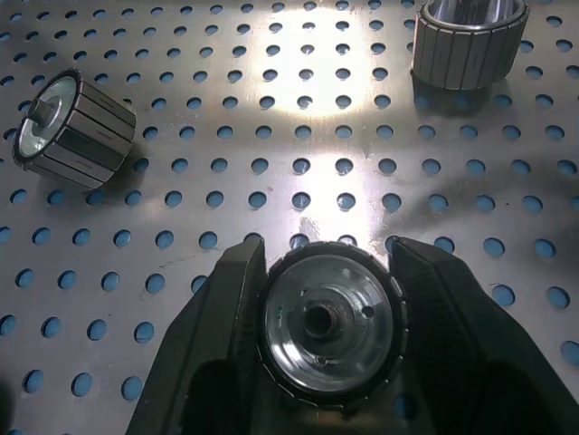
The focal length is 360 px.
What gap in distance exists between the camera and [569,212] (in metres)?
0.112

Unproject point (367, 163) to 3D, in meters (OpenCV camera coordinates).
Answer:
(0.028, -0.019, 0.128)

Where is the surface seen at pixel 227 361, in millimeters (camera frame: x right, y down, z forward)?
(-11, 25, 62)

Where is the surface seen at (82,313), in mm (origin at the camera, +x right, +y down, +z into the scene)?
(-67, 31, 115)

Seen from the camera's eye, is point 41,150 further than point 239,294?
Yes

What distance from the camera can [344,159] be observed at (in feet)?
0.428

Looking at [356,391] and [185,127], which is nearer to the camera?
[356,391]

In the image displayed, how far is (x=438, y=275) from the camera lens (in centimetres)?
8.0

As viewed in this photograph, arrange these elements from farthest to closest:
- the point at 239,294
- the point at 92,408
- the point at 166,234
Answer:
the point at 166,234 > the point at 92,408 > the point at 239,294

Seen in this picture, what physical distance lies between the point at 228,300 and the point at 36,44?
0.190 m

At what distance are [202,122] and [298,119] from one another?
0.039m

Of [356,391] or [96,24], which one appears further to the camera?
[96,24]

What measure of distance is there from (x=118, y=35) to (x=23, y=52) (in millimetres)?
49

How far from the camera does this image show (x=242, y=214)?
0.408 feet

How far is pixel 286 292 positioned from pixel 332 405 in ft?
0.091

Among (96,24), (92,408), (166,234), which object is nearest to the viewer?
(92,408)

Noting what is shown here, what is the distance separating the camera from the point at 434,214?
116mm

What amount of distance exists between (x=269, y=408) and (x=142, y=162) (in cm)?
10.0

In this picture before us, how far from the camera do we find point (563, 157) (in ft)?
0.399

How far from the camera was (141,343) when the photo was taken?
0.108 m

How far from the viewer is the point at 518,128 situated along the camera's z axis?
0.128 metres

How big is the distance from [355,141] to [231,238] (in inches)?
2.26

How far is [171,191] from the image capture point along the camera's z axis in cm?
13.2
